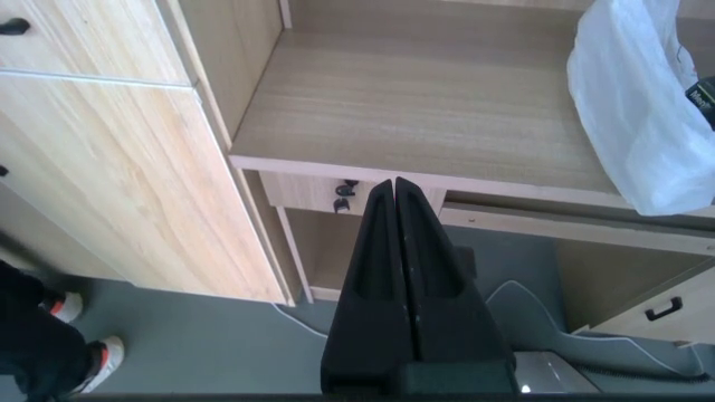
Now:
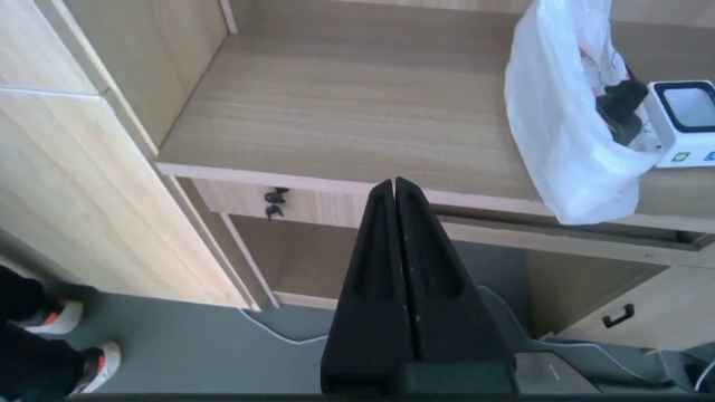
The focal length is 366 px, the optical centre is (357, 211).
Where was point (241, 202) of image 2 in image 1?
[305, 195]
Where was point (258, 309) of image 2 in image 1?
[293, 305]
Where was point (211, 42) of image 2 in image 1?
[271, 37]
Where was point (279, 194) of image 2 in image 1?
[351, 187]
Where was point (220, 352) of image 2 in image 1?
[256, 347]
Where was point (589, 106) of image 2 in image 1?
[681, 98]
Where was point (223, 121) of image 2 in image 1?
[292, 114]
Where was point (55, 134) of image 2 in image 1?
[134, 127]
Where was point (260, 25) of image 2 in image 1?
[314, 19]
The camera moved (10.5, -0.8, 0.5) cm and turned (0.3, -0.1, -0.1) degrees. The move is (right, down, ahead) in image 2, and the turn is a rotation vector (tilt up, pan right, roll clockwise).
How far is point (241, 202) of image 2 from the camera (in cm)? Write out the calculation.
Same point in image 1: (305, 195)
Lens distortion: small
With the camera's turn undone = (305, 195) rotated by (-0.3, 0.1, 0.1) degrees = (306, 197)
Shift in x = 306 - 241 = 65 px
Pixels from centre = 306 - 357 = -51 px
Depth = (focal length · move right - pixels from centre · move ahead) / shift = (366 · 10.5 - (-51) · 0.5) / 65 = (3843 - (-25.5)) / 65 = 3868.5 / 65 = 59.5 cm
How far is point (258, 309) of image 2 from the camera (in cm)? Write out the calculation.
Same point in image 1: (293, 305)
Lens distortion: small
With the camera's turn undone = (293, 305) rotated by (-0.3, 0.1, 0.1) degrees = (293, 307)
Shift in x = 293 - 258 = 35 px
Pixels from centre = 293 - 357 = -64 px
Depth = (focal length · move right - pixels from centre · move ahead) / shift = (366 · 10.5 - (-64) · 0.5) / 35 = (3843 - (-32)) / 35 = 3875 / 35 = 110.7 cm
